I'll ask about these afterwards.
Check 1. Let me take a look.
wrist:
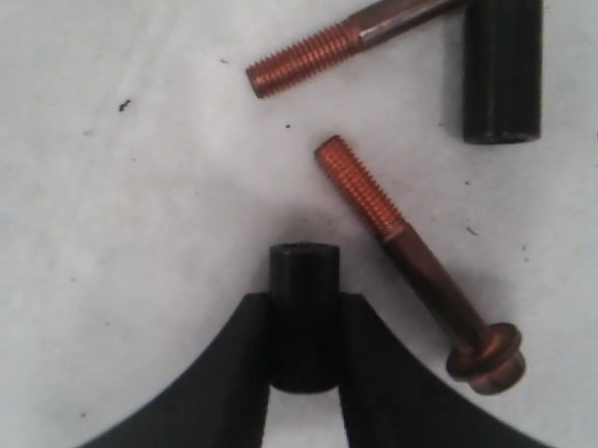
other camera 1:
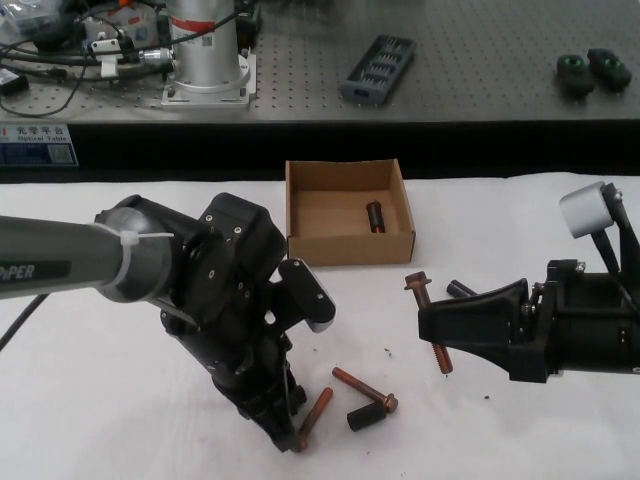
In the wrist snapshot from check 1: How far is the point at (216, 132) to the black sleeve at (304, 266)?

43 millimeters

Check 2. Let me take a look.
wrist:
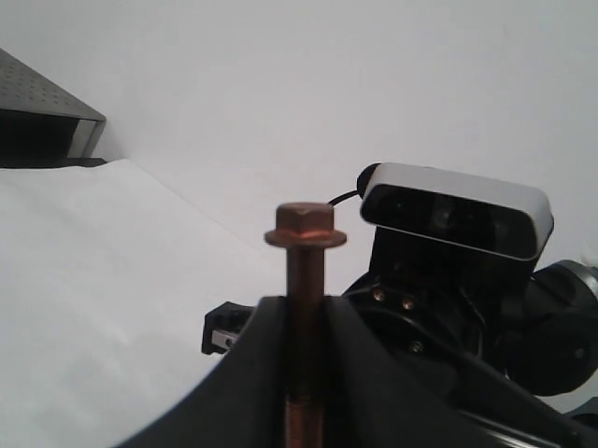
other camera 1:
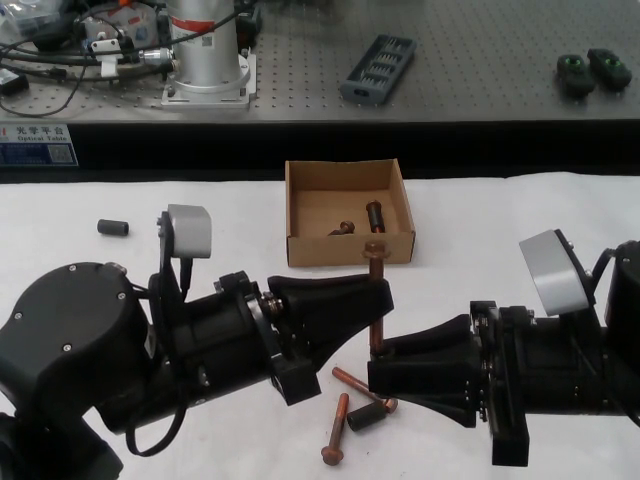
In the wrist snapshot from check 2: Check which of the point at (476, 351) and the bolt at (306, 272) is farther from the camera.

The point at (476, 351)

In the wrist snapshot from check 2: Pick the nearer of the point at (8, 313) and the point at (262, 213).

The point at (8, 313)

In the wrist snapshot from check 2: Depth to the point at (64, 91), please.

829 millimeters

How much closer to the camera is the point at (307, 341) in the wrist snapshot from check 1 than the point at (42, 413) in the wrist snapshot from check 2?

207 millimeters

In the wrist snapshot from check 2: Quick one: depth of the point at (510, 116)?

644 millimeters

